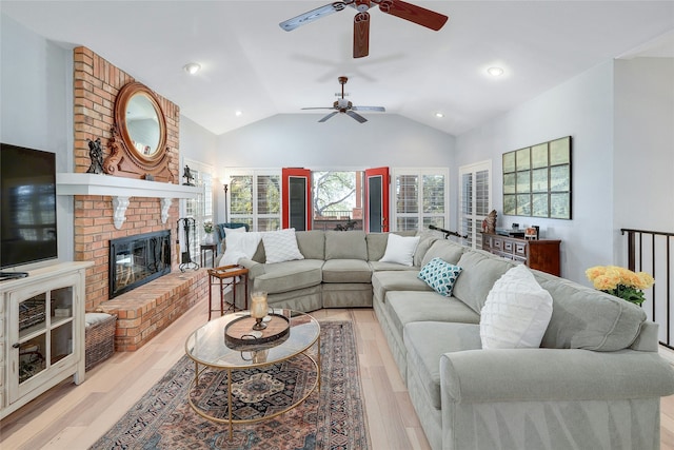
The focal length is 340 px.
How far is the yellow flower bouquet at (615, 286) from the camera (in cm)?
174.5
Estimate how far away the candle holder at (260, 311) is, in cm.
224.8
